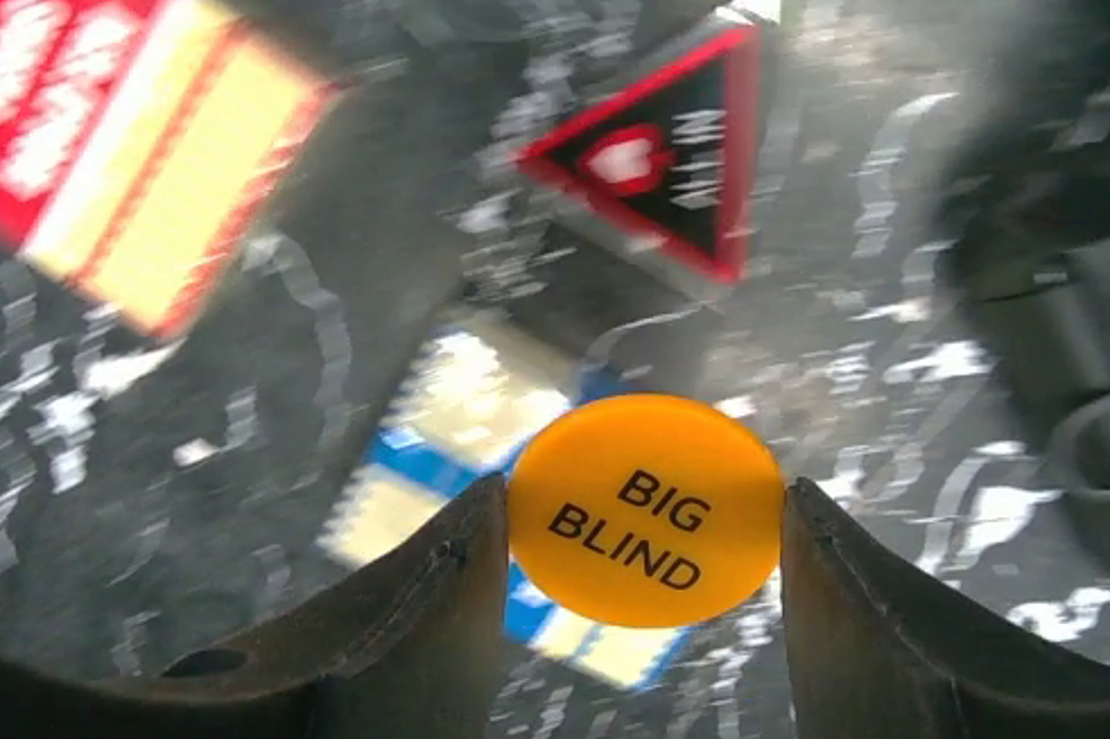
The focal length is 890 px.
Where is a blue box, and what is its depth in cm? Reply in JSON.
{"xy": [439, 453], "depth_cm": 20.2}
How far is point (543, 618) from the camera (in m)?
0.221
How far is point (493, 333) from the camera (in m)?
0.201
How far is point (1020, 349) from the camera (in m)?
0.202
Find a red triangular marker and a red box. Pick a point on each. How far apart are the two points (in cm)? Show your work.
Red triangular marker: pixel (665, 159), depth ~ 19.3 cm
Red box: pixel (100, 148), depth ~ 17.3 cm
Gap in the image plane ~ 11.2 cm
Depth gap = 19.3 - 17.3 = 2.0 cm
Distance = sqrt(gap in the image plane**2 + depth gap**2) = sqrt(11.2**2 + 2.0**2) = 11.4 cm
